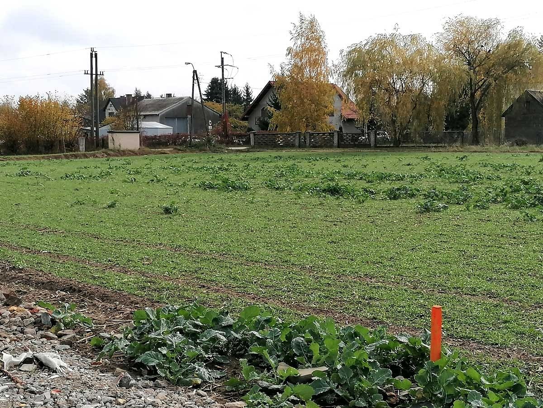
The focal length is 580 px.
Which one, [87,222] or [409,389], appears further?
[87,222]

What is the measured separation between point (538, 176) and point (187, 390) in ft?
54.7

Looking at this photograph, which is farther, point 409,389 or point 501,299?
point 501,299

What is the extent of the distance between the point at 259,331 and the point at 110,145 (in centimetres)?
4427

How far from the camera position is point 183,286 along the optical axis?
6.27 m

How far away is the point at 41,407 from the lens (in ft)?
11.3

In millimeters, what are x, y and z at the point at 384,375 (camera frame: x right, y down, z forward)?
(694, 1049, 3531)

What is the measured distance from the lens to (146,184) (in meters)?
17.8

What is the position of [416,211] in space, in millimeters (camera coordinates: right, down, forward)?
(2738, 150, 10891)

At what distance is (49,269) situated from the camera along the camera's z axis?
7188 mm

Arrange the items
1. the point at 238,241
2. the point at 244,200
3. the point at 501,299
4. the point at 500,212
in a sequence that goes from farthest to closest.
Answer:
the point at 244,200, the point at 500,212, the point at 238,241, the point at 501,299

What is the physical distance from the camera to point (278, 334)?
421 centimetres

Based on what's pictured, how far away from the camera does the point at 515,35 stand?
149 feet

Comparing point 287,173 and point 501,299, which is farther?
point 287,173

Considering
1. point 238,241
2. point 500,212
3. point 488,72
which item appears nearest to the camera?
point 238,241

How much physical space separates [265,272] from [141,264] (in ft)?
5.45

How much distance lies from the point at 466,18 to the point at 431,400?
48866mm

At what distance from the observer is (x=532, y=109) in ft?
174

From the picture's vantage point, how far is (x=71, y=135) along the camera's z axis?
47281mm

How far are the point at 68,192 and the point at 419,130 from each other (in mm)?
35482

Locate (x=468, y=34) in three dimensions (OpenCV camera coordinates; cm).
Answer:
(1596, -1373, 4672)

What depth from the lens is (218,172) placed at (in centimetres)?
2164

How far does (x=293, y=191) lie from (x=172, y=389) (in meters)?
11.3
